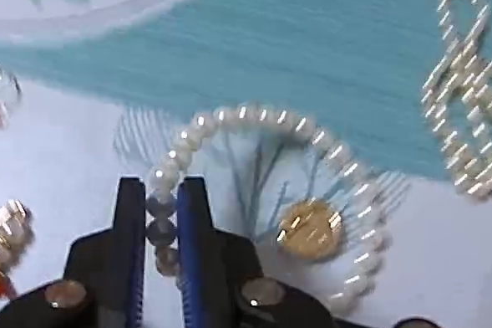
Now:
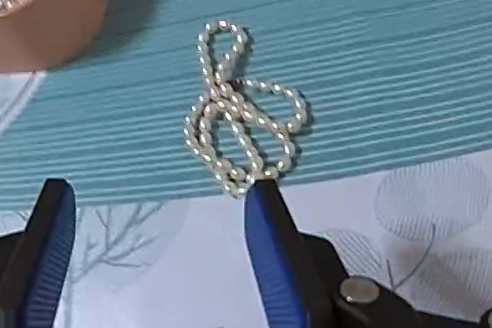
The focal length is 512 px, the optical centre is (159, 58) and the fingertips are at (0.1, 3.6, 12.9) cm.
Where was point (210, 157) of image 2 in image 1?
[442, 136]
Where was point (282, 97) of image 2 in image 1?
out of view
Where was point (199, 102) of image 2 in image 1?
[437, 67]
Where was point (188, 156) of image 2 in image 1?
[415, 125]
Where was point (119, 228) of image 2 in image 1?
[325, 185]
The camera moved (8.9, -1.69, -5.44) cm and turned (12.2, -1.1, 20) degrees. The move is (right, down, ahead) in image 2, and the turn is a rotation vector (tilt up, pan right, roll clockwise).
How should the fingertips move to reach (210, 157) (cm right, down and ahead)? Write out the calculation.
Match in image 1: (442, 136)
Lens distortion: too large to triangulate
Estimated depth: about 20.3 cm
Right of the camera = (x - centre x) * depth / focal length = (210 - 159) * 20.3 / 512 = 2.0 cm
Down from the camera = (y - centre y) * depth / focal length = (157 - 58) * 20.3 / 512 = 3.9 cm
From the fingertips = (right, down, depth) - fingertips = (2.0, 3.9, 20.3) - (0.1, 3.6, 12.9) = (1.9, 0.3, 7.4) cm
Would closing now pinch that exact spot? no
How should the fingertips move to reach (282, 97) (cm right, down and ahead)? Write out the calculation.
Match in image 1: out of view, so can't triangulate
Estimated depth: about 21.0 cm
Right of the camera: about 5.2 cm
Down from the camera: about 1.6 cm
From the fingertips = (right, down, depth) - fingertips = (5.2, 1.6, 21.0) - (0.1, 3.6, 12.9) = (5.1, -2.0, 8.1) cm
Would closing now pinch that exact spot? no
